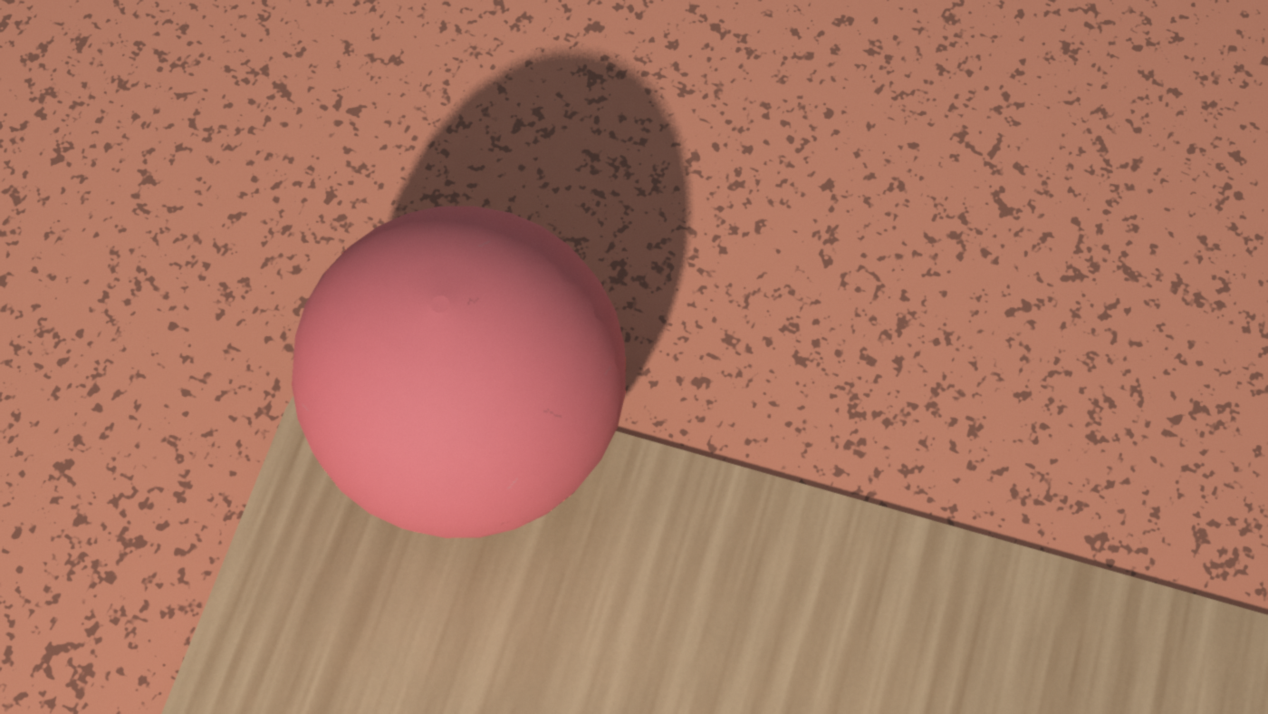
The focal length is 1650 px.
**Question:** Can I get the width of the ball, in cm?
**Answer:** approximately 5.4 cm

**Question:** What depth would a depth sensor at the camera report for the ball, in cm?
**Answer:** approximately 25.4 cm

